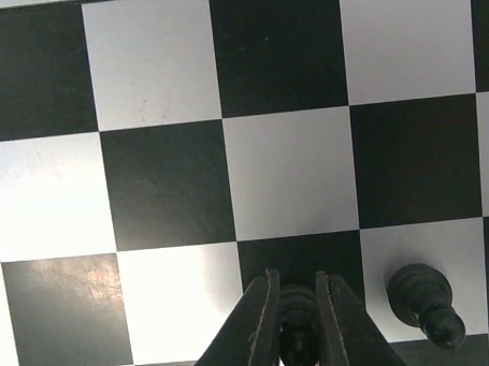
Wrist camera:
What's the approach distance from the fingertips to the glossy black pawn @ (420, 292)? Measure in centimeters. 0.5
Tell me whether the glossy black pawn @ (420, 292) is left or right of the end effector. right
